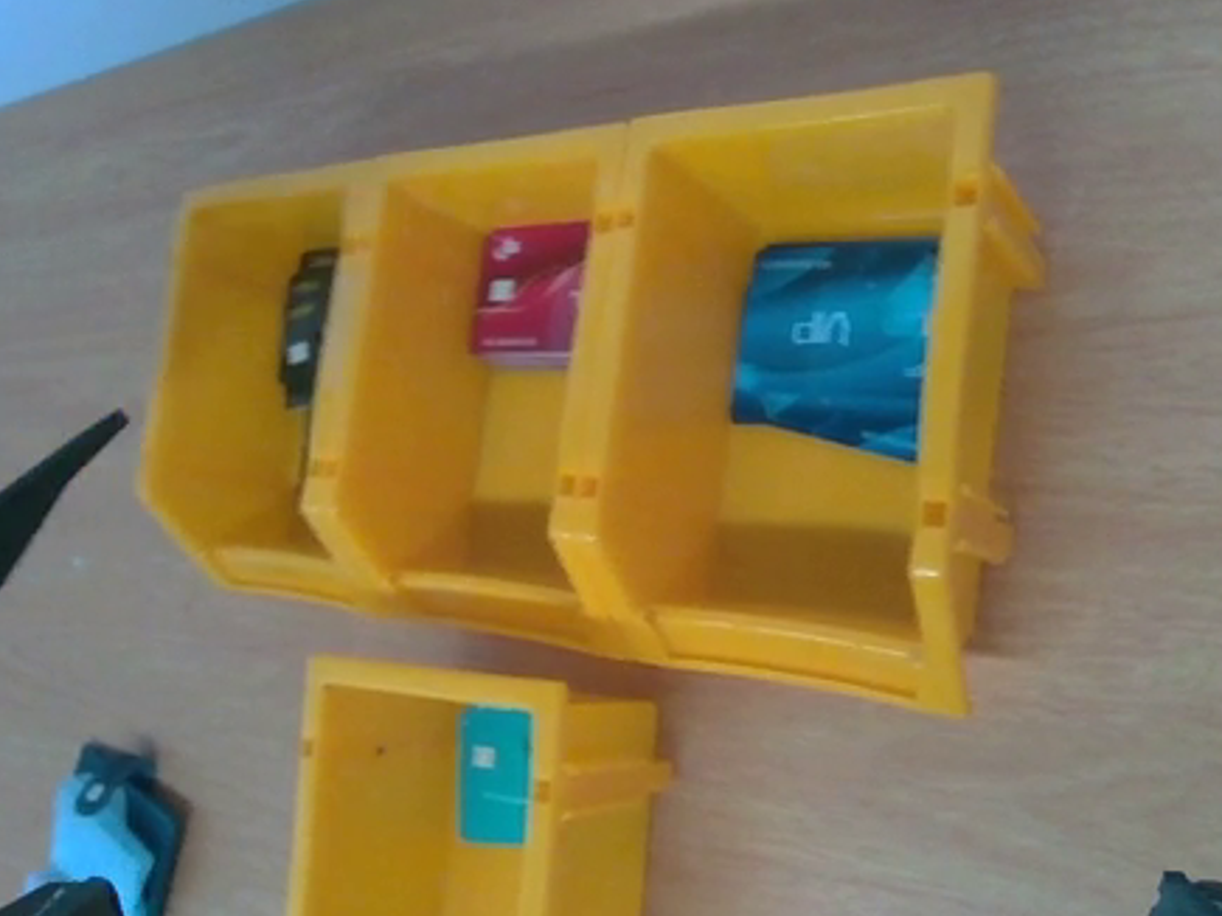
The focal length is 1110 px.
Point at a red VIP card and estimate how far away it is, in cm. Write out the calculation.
Location: (532, 273)
Opposite edges: (517, 367), (538, 225)
Span in pixels = √((538 − 517)² + (367 − 225)²) = 144 px
Actual span ≈ 5.8 cm
Distance = focal length × actual span / span in pixels = 1110 × 5.8 / 144 = 44.7 cm
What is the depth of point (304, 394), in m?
0.521
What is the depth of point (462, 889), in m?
0.463
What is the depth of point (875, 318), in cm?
38.5
